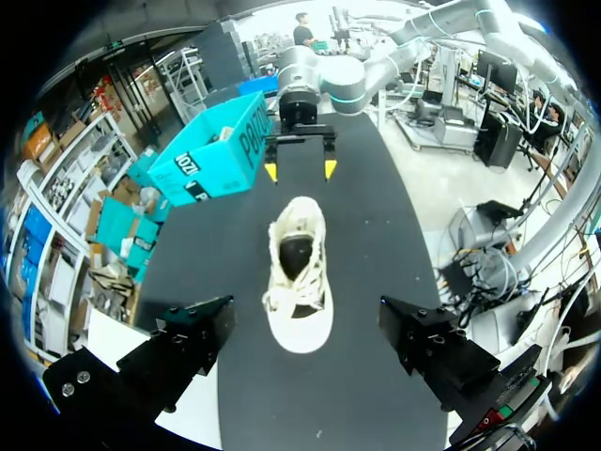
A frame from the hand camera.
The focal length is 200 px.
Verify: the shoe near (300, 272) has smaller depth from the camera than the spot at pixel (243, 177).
Yes.
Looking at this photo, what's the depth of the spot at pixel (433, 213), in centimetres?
I'd estimate 115.9 cm.
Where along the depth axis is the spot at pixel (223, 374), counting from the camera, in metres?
Estimated at 0.254 m.
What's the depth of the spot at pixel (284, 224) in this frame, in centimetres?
Around 33.4 cm.
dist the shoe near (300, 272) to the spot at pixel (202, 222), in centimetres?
My estimate is 33.4 cm.
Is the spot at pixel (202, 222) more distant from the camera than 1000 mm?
No.
